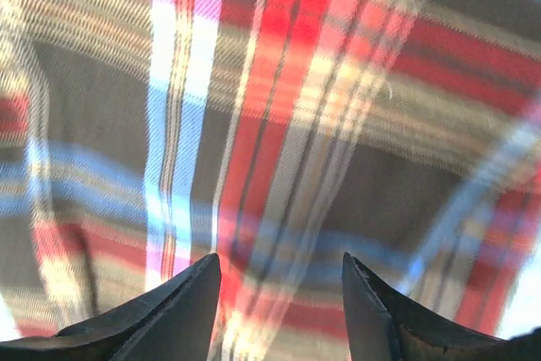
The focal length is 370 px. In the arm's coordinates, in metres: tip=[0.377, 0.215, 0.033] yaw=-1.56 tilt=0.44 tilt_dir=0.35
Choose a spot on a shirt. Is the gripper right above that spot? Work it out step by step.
Shirt: pixel (278, 132)
Going straight down, the gripper lands at: (280, 262)
Gap right in the image ≈ 0.001 m
Gap up in the image ≈ 0.053 m
Image right, in the arm's axes = (cos(yaw), sin(yaw)) = (cos(-1.56), sin(-1.56)) = (0.011, -1.000)
Image up, in the arm's axes = (-sin(yaw), cos(yaw)) = (1.000, 0.011)
Move = gap right × image right + gap up × image up = 0.001 × (0.011, -1.000) + 0.053 × (1.000, 0.011) = (0.053, 0.000) m
New position = tip + move = (0.377, 0.215) + (0.053, 0.000) = (0.430, 0.215) m
Distance to move = √(0.053² + 0.000²) = 0.053 m
Lined up (within 0.02 m)? 0.053 ≥ 0.02, so no
